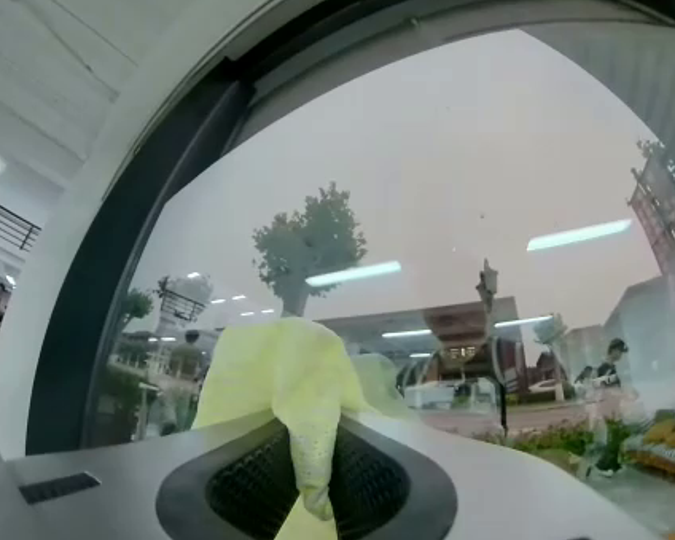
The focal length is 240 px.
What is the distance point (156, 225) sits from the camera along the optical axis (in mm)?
555

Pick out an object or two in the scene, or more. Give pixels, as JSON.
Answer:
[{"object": "cloth", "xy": [277, 371]}]

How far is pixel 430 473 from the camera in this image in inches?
2.85

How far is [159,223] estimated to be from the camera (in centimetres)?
56.2

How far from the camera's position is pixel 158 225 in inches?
21.96
